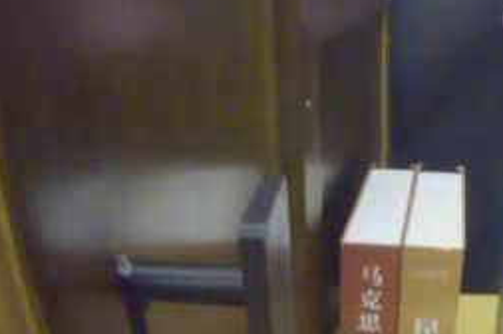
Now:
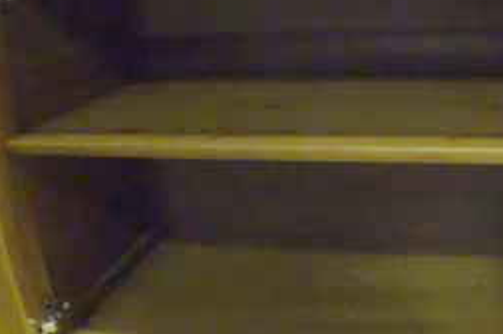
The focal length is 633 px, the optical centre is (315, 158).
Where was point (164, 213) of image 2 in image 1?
hidden
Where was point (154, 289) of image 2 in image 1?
out of view
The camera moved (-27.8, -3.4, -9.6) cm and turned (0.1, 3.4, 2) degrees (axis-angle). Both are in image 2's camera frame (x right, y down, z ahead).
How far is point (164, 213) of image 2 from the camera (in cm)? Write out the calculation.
Match in image 1: hidden, so can't triangulate
Depth ≈ 95.0 cm
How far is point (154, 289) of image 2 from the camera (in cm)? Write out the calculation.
Match in image 1: out of view, so can't triangulate
Depth ≈ 80.4 cm
